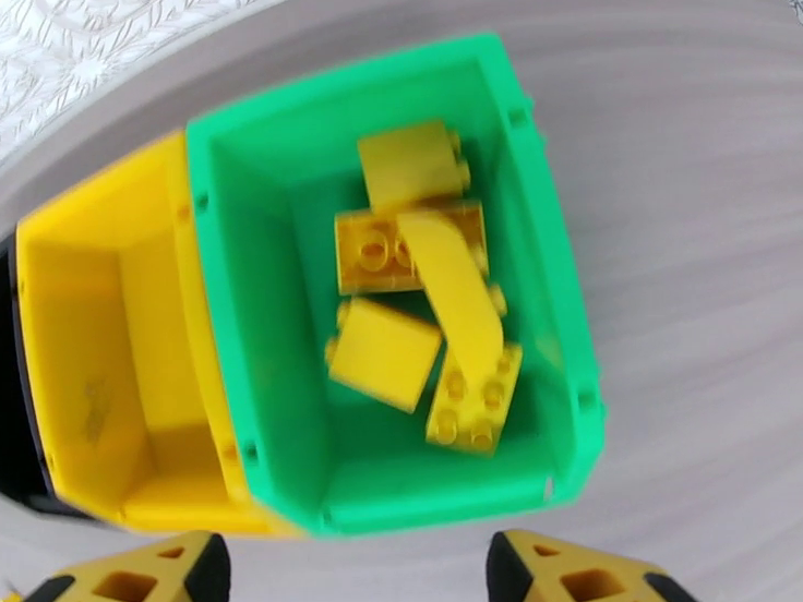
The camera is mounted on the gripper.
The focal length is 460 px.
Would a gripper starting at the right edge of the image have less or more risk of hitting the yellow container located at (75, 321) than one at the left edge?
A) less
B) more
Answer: A) less
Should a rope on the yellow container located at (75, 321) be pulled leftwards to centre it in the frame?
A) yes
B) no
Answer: B) no
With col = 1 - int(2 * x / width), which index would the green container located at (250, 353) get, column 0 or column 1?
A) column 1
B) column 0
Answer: A) column 1
